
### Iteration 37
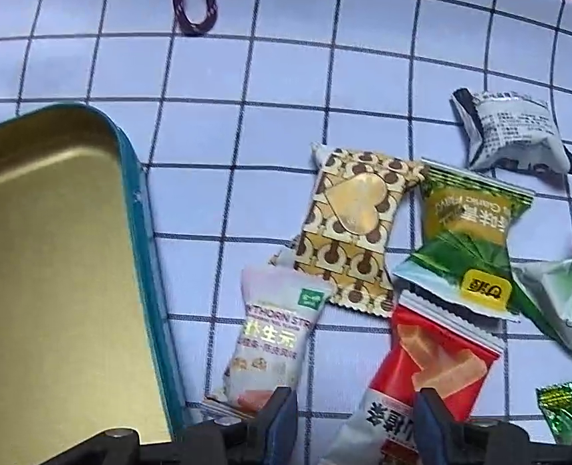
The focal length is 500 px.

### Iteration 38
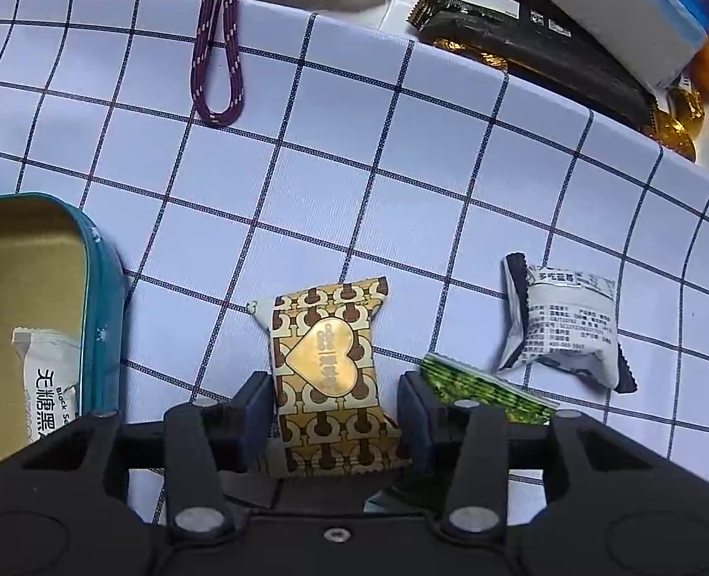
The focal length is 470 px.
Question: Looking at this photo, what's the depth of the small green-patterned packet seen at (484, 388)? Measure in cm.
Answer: The camera is 15.9cm from the small green-patterned packet seen at (484, 388).

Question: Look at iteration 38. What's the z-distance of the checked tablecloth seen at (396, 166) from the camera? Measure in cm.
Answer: Maybe 19.0cm.

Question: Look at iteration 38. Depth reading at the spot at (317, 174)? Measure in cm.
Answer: Approximately 19.0cm.

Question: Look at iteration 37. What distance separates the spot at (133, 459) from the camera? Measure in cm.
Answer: I'd estimate 8.4cm.

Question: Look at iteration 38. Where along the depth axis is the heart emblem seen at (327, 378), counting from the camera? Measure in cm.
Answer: Approximately 15.2cm.

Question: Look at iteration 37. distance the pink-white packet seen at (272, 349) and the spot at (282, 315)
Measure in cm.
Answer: Around 1.4cm, point to point.

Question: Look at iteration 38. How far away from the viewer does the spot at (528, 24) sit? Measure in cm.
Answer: About 20.7cm.

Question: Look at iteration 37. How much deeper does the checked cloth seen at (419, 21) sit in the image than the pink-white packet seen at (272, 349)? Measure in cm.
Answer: About 5.8cm.

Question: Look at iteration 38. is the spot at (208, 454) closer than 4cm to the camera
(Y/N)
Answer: N

